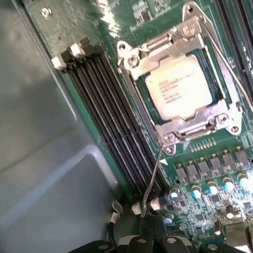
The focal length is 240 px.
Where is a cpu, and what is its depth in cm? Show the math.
Position in the image: (177, 86)
Edge pixels: (165, 60), (192, 116)
Apparent size = √((192 - 165)² + (116 - 60)²) = 62 px
Physical size ≈ 4.7 cm
Distance = focal length · physical size / apparent size = 240 · 4.7 / 62 = 18.2 cm
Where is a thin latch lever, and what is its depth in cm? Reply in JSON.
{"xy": [151, 177], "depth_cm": 22.7}
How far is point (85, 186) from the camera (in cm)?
20.4
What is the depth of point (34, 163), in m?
0.162
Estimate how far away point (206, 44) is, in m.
0.170
